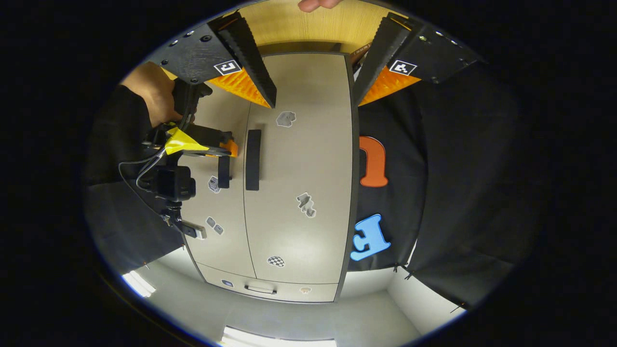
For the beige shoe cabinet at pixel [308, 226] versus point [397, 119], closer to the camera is the beige shoe cabinet at pixel [308, 226].
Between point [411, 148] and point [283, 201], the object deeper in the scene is point [411, 148].
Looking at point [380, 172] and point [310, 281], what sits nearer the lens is point [310, 281].
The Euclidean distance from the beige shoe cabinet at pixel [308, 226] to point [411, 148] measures 69.4 cm.
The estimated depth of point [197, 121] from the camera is 33.3 cm.
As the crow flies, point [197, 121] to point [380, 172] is 79.8 cm.
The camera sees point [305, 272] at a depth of 32.5 cm.
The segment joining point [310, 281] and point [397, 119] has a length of 88.2 cm.
